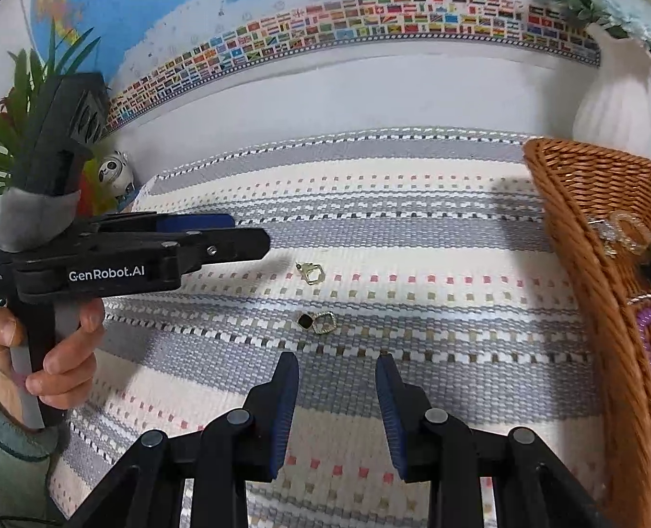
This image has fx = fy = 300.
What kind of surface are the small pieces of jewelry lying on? They are lying on a woven cloth with grey and white stripes and small colored dashes.
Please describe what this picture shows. Black gripper jaws point toward two small pieces of jewelry on a striped woven cloth, with a hand holding another black gripper device on the left, a wicker basket on the right, and a world map with flags behind.
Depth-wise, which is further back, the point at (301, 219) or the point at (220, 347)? the point at (301, 219)
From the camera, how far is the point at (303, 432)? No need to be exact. around 14 centimetres
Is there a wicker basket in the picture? Yes, on the right side.
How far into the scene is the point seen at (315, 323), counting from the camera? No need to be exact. around 18 centimetres
